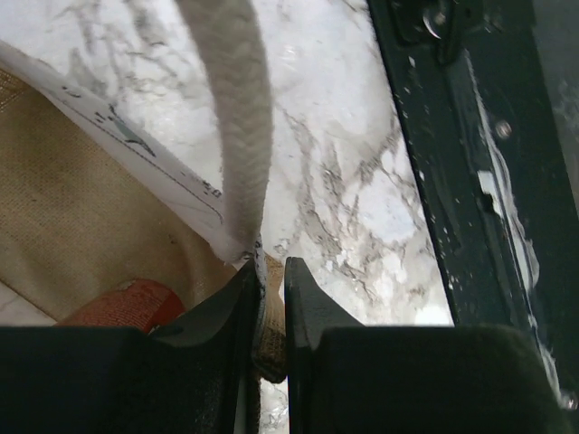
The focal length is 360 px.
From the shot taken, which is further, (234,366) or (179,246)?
(179,246)

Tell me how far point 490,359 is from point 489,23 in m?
0.318

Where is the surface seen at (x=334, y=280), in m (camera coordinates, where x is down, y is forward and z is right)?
(0.045, 0.270, 0.032)

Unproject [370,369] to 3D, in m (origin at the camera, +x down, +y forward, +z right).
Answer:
(0.013, 0.031, 0.007)

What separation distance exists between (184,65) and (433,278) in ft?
0.806

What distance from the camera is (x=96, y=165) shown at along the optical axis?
233mm

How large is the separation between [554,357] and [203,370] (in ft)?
1.154

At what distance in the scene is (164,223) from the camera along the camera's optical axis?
0.244 m

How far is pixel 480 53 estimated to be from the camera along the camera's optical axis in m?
0.270

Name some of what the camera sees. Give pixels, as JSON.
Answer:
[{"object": "rope handle", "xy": [231, 118]}]

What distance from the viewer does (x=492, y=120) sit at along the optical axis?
0.276 metres

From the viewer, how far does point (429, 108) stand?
0.891ft

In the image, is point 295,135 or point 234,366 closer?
point 234,366

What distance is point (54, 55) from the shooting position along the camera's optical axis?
9.24 inches

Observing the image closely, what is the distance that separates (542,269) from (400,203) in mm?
136

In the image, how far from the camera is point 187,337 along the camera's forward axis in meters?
0.069

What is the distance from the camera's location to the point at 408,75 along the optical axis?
268 millimetres

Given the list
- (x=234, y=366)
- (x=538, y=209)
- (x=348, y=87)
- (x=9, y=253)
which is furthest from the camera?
(x=538, y=209)
